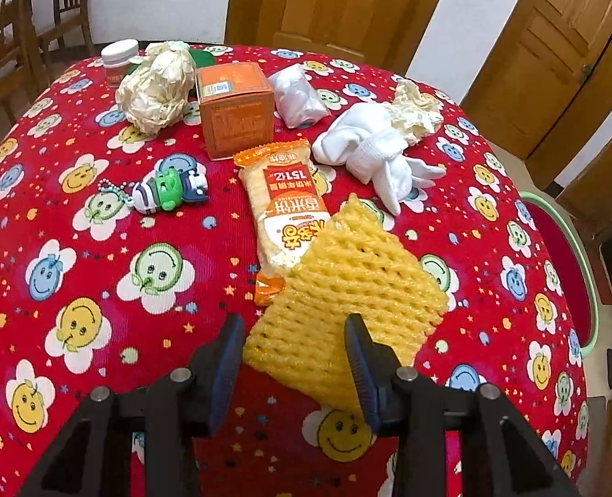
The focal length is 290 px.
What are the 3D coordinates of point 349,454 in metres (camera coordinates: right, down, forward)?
(0.020, 0.090, 0.100)

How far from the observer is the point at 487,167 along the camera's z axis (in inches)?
10.03

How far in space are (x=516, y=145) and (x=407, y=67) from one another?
3.609ft

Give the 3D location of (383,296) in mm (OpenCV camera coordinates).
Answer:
(34, 21, 121)

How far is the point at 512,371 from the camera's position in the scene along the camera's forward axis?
0.453ft

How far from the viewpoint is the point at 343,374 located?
11.1cm

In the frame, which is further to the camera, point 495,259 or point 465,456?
point 495,259

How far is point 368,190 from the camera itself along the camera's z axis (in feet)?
0.613

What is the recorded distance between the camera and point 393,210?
0.559ft

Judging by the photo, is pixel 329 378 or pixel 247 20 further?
pixel 247 20

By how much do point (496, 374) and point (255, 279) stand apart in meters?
0.156

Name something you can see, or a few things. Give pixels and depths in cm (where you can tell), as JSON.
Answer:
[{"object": "green toy keychain", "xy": [163, 189], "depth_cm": 13.7}, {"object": "yellow foam net", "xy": [343, 298]}, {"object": "orange snack wrapper", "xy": [286, 205], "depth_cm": 13.8}, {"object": "orange box", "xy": [237, 108], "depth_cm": 14.6}, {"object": "red smiley tablecloth", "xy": [71, 266], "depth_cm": 11.6}, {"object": "white bag", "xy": [299, 95], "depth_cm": 18.8}]

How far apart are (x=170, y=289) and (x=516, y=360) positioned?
0.217 meters

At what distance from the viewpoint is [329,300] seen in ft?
0.381

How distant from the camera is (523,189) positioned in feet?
4.639

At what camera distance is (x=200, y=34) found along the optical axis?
1.166 meters

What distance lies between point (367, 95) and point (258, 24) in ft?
5.043

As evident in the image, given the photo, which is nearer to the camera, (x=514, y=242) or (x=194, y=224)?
(x=194, y=224)
